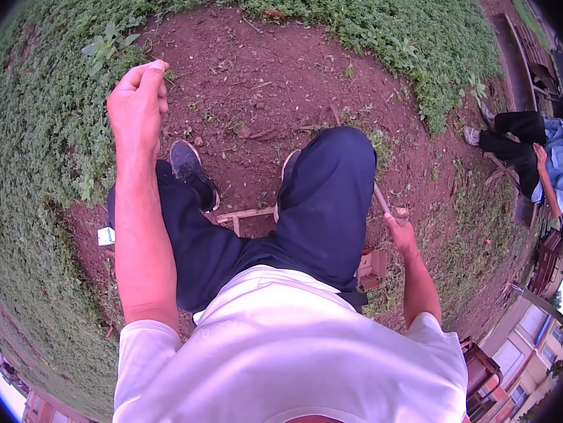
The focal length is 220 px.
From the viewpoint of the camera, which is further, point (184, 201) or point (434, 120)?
point (434, 120)

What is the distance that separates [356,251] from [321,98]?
586 millimetres

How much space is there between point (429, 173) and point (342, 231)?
914 mm

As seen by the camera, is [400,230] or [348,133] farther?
[400,230]

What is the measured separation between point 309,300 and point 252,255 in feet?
0.488

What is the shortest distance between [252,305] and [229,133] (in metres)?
0.579

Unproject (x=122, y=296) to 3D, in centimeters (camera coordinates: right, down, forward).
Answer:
(-22.4, 12.2, 22.7)

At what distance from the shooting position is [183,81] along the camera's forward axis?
2.018 ft

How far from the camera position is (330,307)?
0.326m

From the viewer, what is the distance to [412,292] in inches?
16.30

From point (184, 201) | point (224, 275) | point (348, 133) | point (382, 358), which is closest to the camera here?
point (382, 358)

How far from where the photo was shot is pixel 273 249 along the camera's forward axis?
1.429 feet

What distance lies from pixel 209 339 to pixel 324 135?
13.22 inches

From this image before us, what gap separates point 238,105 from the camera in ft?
2.137

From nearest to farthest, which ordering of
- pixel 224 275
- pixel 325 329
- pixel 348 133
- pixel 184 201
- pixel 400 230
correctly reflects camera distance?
pixel 325 329
pixel 348 133
pixel 184 201
pixel 224 275
pixel 400 230

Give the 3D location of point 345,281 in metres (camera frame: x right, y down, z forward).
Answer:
(0.136, 0.150, 0.431)

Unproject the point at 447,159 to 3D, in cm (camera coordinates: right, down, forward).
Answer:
(95.7, -29.2, 94.6)

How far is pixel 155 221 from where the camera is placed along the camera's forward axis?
23.3 centimetres

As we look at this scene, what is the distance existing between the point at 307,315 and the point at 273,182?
533mm

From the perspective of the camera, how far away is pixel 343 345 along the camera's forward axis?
0.771ft

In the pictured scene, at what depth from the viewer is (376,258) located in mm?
897

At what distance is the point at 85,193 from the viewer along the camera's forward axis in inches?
19.95

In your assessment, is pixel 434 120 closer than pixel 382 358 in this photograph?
No
